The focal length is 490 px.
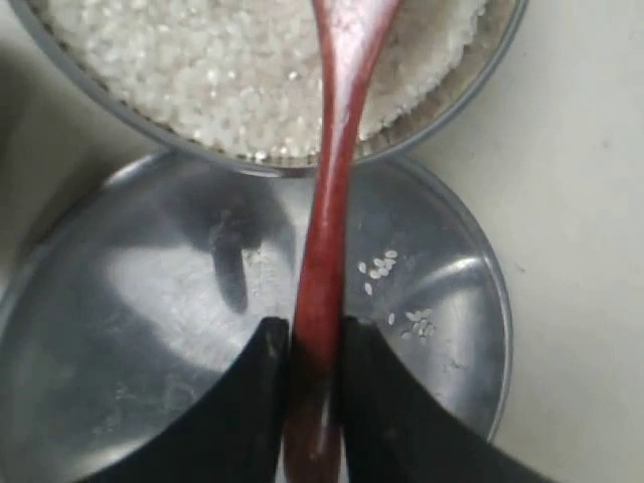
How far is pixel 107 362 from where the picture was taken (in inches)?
7.05

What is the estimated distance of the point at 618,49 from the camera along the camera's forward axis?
235 millimetres

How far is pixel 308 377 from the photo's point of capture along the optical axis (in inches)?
4.01

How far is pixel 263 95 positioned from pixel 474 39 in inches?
2.59

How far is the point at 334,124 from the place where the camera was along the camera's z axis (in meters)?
0.105

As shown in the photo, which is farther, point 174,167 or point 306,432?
point 174,167

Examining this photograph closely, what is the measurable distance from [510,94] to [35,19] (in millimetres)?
185

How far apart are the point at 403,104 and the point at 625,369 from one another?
22.1cm

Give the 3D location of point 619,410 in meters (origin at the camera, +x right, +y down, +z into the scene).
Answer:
(0.164, 0.104, 0.274)

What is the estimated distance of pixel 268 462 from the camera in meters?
0.076

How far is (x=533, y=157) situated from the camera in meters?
0.229

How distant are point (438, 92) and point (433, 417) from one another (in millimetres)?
97

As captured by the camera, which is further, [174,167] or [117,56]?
[174,167]

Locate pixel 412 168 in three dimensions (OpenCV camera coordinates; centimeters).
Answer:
(3.5, -2.0, 18.7)

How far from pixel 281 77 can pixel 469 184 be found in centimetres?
12.2

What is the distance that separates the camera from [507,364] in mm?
217

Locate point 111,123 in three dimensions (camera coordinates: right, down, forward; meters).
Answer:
(-0.070, -0.033, 0.168)

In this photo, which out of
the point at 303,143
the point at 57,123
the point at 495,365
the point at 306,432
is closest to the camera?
the point at 306,432

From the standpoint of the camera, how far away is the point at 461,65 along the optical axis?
14.5 cm

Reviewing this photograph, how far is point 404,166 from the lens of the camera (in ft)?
0.613

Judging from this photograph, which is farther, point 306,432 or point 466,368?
point 466,368

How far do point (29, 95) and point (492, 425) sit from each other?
0.731 feet

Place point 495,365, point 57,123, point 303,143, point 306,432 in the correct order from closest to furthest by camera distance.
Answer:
1. point 306,432
2. point 303,143
3. point 57,123
4. point 495,365
